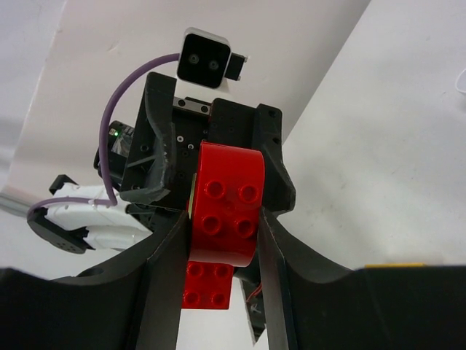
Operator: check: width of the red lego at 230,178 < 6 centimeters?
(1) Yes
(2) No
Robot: (1)
